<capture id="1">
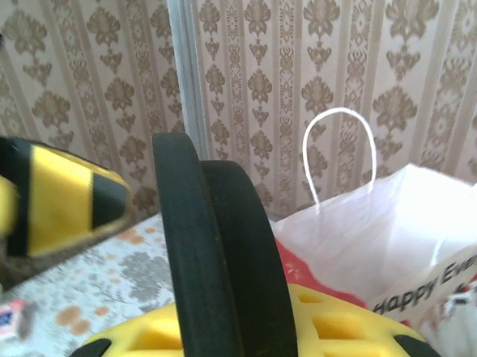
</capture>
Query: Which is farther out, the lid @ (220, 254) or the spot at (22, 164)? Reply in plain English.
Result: My answer is the spot at (22, 164).
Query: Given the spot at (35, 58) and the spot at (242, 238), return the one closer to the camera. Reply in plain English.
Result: Looks like the spot at (242, 238).
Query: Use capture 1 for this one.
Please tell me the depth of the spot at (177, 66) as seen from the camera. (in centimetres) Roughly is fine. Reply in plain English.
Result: The spot at (177, 66) sits about 78 cm away.
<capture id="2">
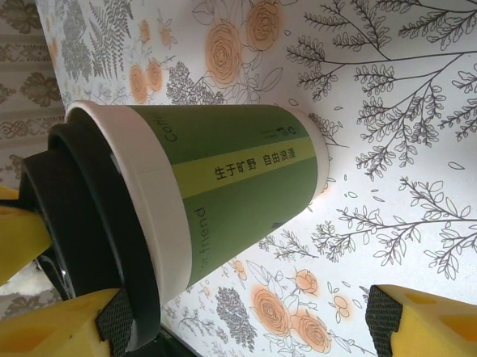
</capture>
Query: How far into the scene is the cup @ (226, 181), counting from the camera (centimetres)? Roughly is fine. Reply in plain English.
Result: That's 12 cm.
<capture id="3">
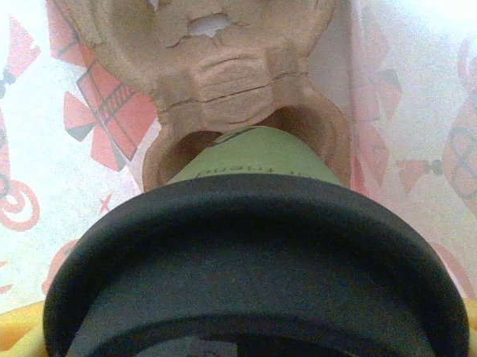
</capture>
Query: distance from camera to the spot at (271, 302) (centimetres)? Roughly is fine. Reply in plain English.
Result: Somewhere near 5 cm.
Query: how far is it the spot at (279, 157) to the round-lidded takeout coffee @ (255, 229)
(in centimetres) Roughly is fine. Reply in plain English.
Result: Best guess: 4 cm.
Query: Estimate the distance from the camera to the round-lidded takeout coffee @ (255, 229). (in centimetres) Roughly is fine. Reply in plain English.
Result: Looks like 6 cm.
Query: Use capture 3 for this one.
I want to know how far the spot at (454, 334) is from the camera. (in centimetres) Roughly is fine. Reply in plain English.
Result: Depth: 6 cm.
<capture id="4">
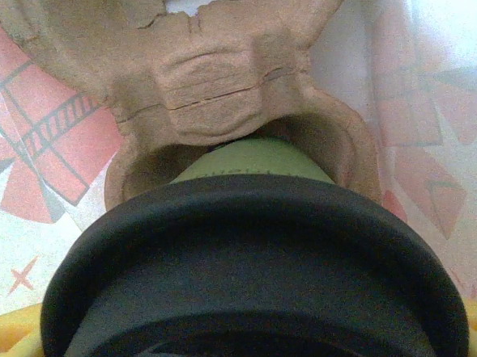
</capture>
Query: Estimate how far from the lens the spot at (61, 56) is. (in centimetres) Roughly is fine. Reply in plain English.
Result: 11 cm or so.
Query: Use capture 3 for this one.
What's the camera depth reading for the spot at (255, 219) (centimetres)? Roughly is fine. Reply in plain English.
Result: Its depth is about 6 cm.
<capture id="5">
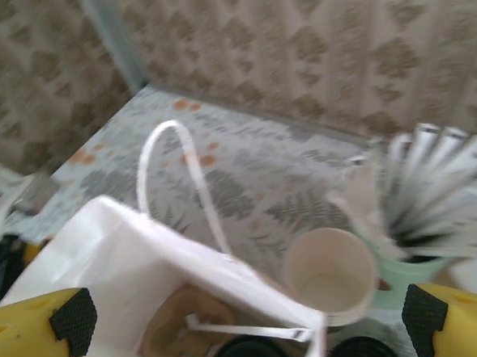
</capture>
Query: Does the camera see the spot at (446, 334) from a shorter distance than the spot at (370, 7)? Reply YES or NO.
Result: YES.
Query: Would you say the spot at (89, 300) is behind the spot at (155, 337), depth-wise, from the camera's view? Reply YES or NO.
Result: NO.
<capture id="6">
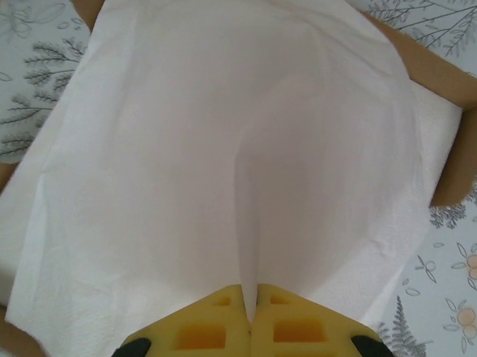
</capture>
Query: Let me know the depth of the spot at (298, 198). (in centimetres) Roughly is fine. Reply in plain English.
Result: Its depth is about 15 cm.
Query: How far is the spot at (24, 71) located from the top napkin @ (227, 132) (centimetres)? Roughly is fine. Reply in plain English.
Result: Around 14 cm, point to point.
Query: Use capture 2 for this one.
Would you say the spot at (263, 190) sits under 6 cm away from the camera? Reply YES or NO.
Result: NO.
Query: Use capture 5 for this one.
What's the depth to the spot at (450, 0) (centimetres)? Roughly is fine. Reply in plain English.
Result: It's 38 cm away.
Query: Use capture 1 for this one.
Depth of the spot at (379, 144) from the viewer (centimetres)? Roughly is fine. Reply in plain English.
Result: 53 cm.
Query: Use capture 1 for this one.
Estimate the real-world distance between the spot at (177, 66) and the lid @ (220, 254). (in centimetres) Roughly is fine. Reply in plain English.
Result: It comes to 80 cm.
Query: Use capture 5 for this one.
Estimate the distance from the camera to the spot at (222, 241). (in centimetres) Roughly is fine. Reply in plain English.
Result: Somewhere near 52 cm.
